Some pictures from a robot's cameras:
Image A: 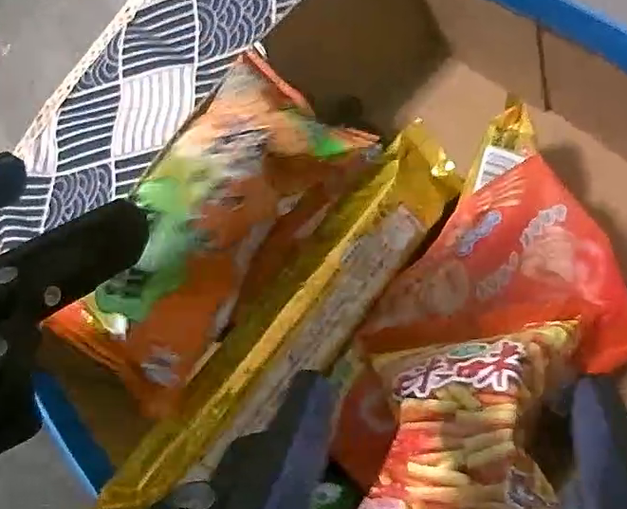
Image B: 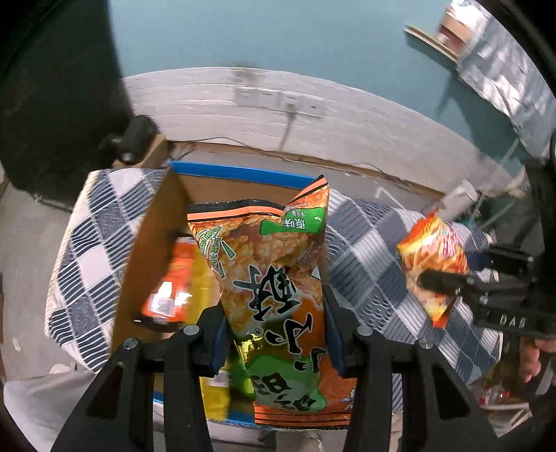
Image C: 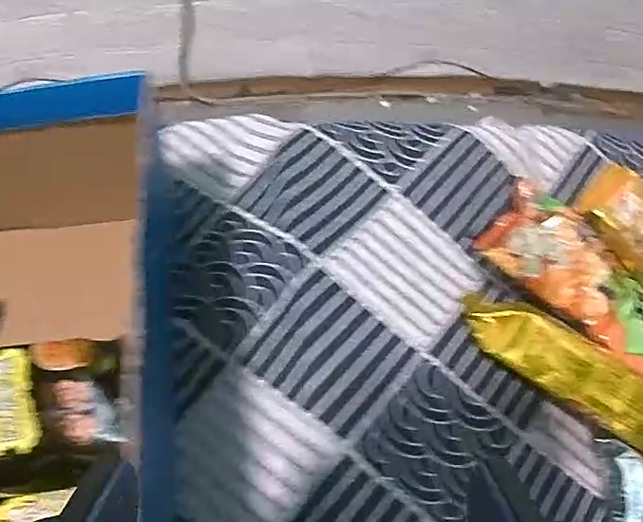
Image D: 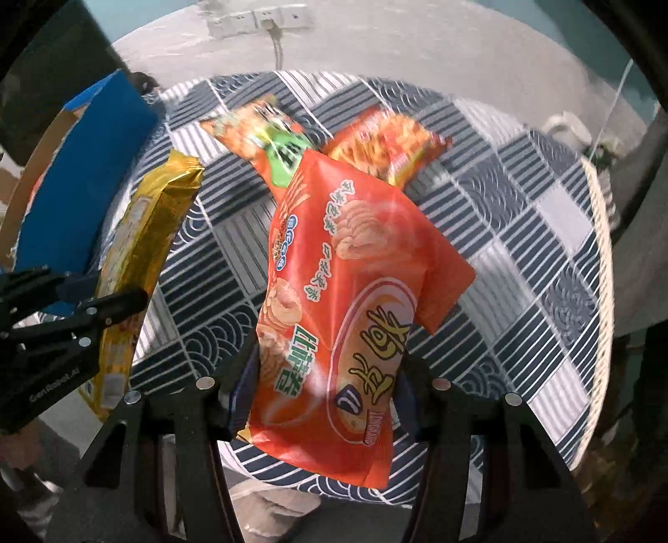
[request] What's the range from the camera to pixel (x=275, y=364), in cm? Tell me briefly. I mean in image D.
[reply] Pixel (x=275, y=364) is at a depth of 9.4 centimeters.
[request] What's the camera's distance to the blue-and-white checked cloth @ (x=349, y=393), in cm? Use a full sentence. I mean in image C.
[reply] Measured from the camera, the blue-and-white checked cloth @ (x=349, y=393) is 28.2 centimeters away.
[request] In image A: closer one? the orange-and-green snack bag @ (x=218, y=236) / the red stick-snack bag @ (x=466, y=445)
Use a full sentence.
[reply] Comparing the orange-and-green snack bag @ (x=218, y=236) with the red stick-snack bag @ (x=466, y=445), the nearer to the camera is the red stick-snack bag.
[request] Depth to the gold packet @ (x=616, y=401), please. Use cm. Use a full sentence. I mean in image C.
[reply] Measured from the camera, the gold packet @ (x=616, y=401) is 26.8 centimeters away.
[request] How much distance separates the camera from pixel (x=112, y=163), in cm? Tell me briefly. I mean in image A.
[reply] Pixel (x=112, y=163) appears at a camera distance of 45.7 centimeters.
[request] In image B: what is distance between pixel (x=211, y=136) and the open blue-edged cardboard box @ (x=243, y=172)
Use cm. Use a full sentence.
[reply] The open blue-edged cardboard box @ (x=243, y=172) lies at a distance from pixel (x=211, y=136) of about 71.9 centimeters.
